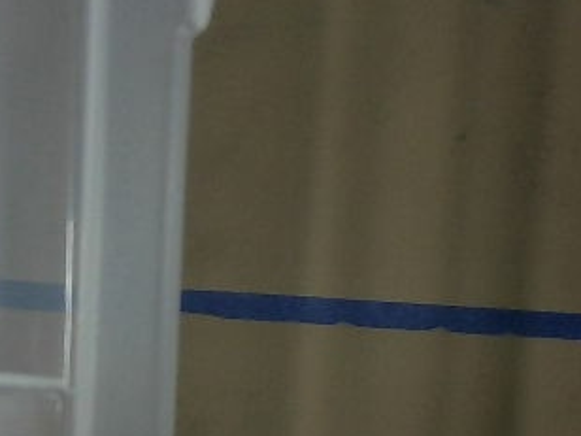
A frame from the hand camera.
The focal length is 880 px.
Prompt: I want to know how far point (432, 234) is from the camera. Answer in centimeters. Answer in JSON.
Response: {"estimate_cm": 31.9}

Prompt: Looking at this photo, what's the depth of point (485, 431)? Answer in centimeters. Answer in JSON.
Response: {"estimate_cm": 32.8}

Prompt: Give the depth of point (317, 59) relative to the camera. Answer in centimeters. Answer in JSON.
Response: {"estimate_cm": 31.0}

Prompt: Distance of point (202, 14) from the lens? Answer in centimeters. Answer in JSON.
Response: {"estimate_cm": 30.5}

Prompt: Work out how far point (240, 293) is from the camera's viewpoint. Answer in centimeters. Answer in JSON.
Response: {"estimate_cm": 31.7}

